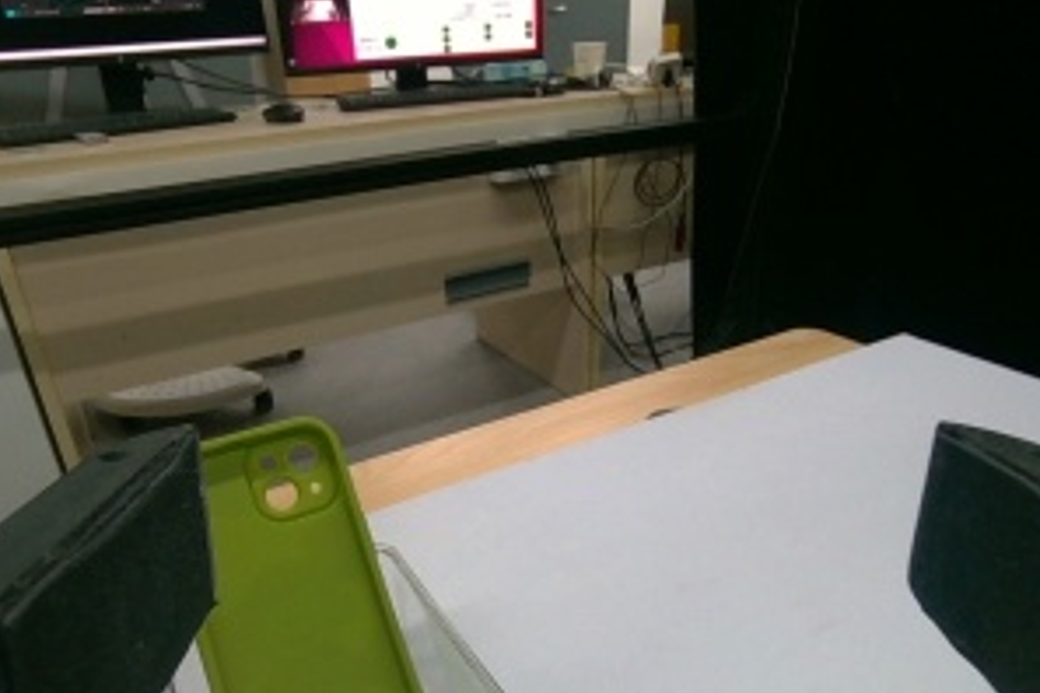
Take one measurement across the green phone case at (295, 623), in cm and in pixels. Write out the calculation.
Actual span ≈ 7.5 cm
Endpoints: (200, 655), (386, 593)
Apparent span = √((386 − 200)² + (655 − 593)²) = 196 px
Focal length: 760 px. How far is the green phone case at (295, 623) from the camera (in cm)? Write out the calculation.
Depth = focal length × actual span ÷ apparent span = 760 × 7.5 ÷ 196 = 29.1 cm
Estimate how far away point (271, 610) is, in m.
0.301
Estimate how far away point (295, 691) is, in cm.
29.7
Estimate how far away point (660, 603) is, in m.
0.393
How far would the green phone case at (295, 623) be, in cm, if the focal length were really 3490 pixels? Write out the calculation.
Depth = focal length × actual span ÷ apparent span = 3490 × 7.5 ÷ 196 = 133.5 cm
